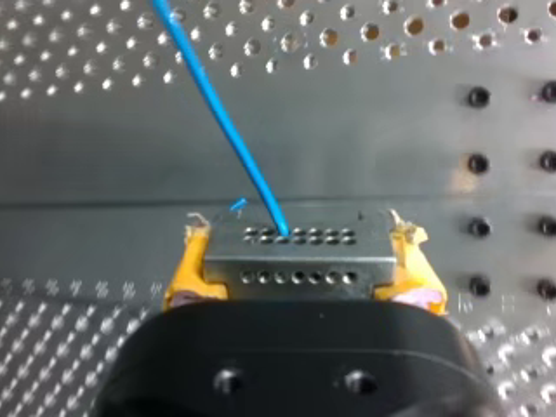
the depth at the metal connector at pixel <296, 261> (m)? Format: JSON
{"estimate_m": 0.115}

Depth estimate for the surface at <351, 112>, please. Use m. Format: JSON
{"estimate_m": 0.274}

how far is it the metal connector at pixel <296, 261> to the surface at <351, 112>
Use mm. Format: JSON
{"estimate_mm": 174}

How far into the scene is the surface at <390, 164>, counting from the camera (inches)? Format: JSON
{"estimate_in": 10.7}

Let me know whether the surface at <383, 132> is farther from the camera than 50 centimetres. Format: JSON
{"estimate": false}

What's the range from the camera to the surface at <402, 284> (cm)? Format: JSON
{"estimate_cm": 11.7}

